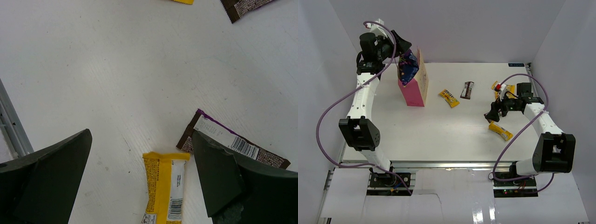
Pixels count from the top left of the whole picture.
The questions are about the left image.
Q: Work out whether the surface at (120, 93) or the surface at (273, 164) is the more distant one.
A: the surface at (120, 93)
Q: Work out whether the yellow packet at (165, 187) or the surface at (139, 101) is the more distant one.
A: the surface at (139, 101)
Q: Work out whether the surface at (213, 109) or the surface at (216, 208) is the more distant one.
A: the surface at (213, 109)
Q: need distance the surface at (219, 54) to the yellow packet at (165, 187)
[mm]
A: approximately 200 mm
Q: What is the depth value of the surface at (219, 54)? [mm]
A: approximately 260 mm
